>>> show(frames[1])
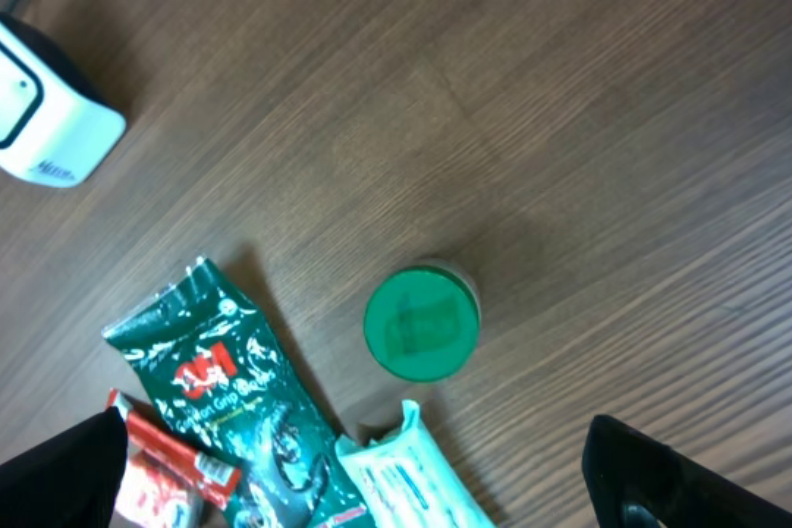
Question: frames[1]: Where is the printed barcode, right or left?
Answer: Left

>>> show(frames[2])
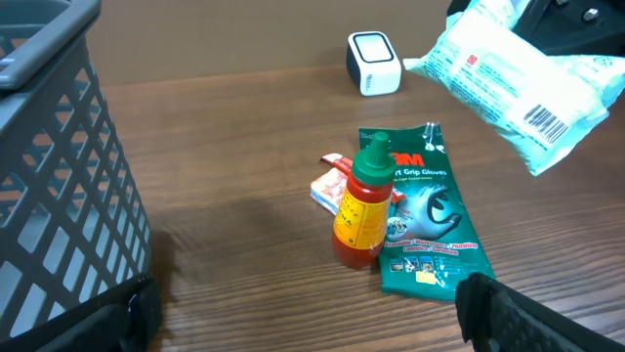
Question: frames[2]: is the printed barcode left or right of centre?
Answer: Right

